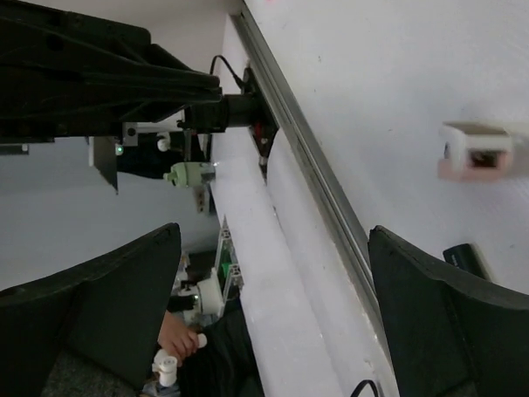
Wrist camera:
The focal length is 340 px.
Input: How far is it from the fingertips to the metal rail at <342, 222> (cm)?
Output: 29
